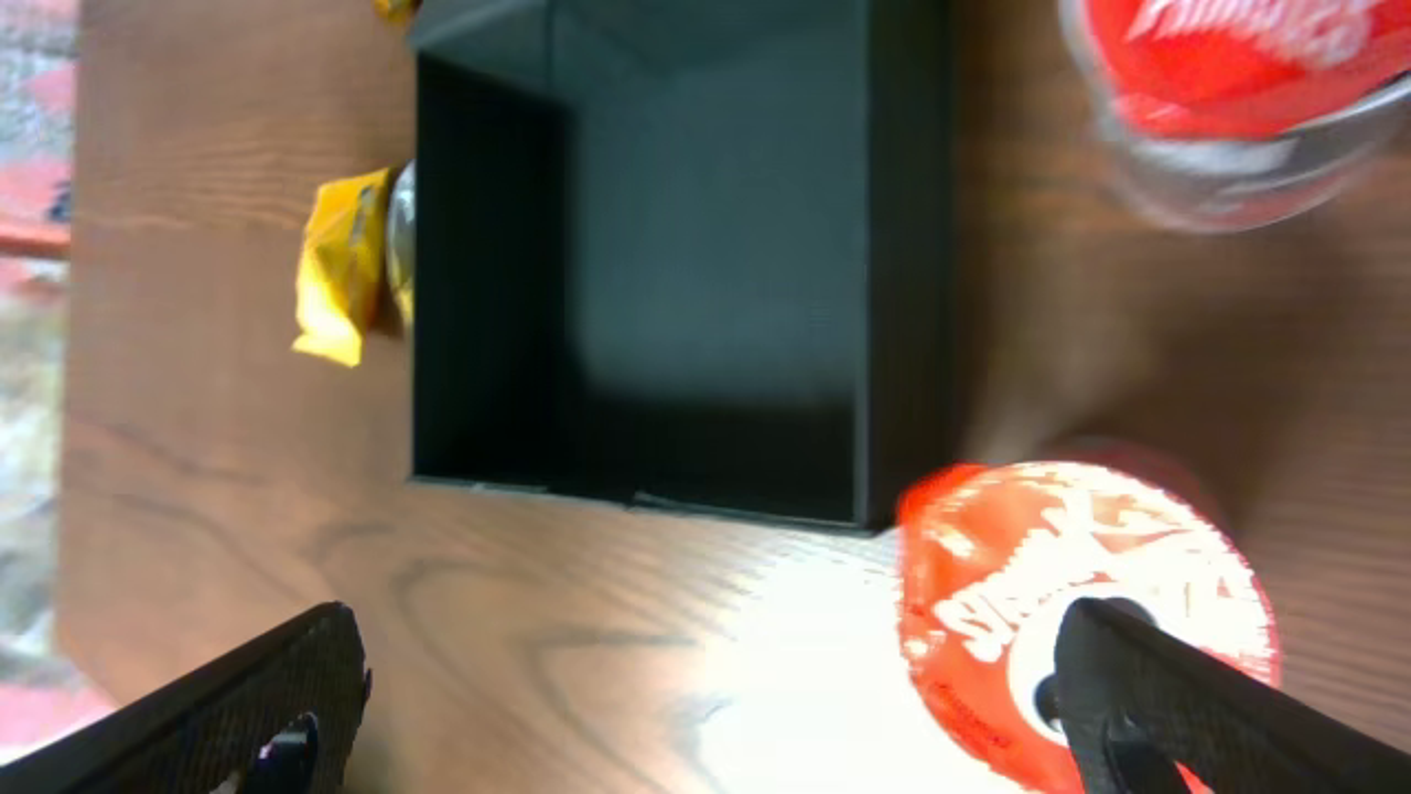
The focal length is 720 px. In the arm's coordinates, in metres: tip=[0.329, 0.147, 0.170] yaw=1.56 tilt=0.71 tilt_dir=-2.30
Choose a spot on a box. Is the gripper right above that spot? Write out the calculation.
Box: at (688, 261)
Going straight down, the gripper lands at: (892, 552)
Gap right in the picture: about -0.120 m
Gap up in the picture: about 0.096 m
Picture right, in the arm's axes = (cos(yaw), sin(yaw)) = (cos(1.56), sin(1.56)) = (0.011, 1.000)
Picture up, in the arm's axes = (-sin(yaw), cos(yaw)) = (-1.000, 0.011)
Move = gap right * picture right + gap up * picture up = -0.120 * (0.011, 1.000) + 0.096 * (-1.000, 0.011) = (-0.097, -0.119) m
New position = tip + move = (0.329, 0.147) + (-0.097, -0.119) = (0.232, 0.028) m
Distance to move = sqrt((-0.097)^2 + (-0.119)^2) = 0.154 m
Lined up (within 0.02 m)? 0.154 >= 0.02, so no
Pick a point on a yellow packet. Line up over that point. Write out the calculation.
Yellow packet: at (340, 261)
Going straight down, the gripper lands at: (892, 552)
Gap right in the picture: about -0.340 m
Gap up in the picture: about 0.113 m
Picture right, in the arm's axes = (cos(yaw), sin(yaw)) = (cos(1.56), sin(1.56)) = (0.011, 1.000)
Picture up, in the arm's axes = (-sin(yaw), cos(yaw)) = (-1.000, 0.011)
Move = gap right * picture right + gap up * picture up = -0.340 * (0.011, 1.000) + 0.113 * (-1.000, 0.011) = (-0.117, -0.339) m
New position = tip + move = (0.329, 0.147) + (-0.117, -0.339) = (0.212, -0.192) m
Distance to move = sqrt((-0.117)^2 + (-0.339)^2) = 0.359 m
Lined up before moving (within 0.02 m)? 0.359 >= 0.02, so no
